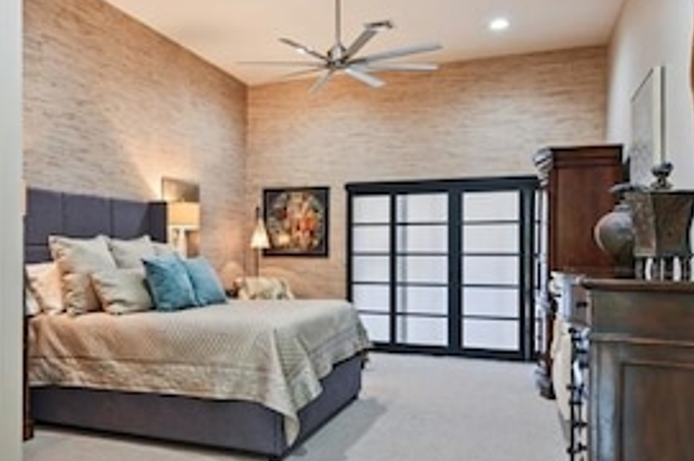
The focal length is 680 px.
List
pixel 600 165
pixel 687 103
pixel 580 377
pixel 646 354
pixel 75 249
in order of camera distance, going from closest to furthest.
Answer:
pixel 646 354, pixel 580 377, pixel 687 103, pixel 75 249, pixel 600 165

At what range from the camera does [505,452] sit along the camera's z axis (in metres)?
4.30

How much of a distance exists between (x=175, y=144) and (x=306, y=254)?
2.39 meters

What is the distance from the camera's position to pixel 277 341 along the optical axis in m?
3.83

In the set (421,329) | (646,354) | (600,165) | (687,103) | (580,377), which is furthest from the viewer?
(421,329)

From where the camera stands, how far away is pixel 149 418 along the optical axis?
3.98m

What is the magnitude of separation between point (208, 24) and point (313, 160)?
2.51 metres

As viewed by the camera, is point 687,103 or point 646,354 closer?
point 646,354

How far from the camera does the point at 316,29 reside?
691 centimetres

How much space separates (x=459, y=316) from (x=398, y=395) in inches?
103

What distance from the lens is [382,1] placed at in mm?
6237

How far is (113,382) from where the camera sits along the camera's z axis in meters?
4.00

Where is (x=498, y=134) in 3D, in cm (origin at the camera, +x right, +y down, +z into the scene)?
(159, -106, 811)

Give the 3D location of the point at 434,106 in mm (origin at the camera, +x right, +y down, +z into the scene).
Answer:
(911, -1427, 8285)

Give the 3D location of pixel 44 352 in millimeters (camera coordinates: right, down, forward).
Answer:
(-2015, 807, 4154)

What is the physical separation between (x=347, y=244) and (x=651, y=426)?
6512 millimetres

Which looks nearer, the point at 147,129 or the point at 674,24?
the point at 674,24

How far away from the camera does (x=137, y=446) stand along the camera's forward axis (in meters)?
3.94

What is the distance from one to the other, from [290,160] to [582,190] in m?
3.89

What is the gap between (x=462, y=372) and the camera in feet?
23.4

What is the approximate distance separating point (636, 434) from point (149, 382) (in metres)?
2.74

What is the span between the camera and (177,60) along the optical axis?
23.3 ft

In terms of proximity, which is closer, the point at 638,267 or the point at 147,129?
the point at 638,267
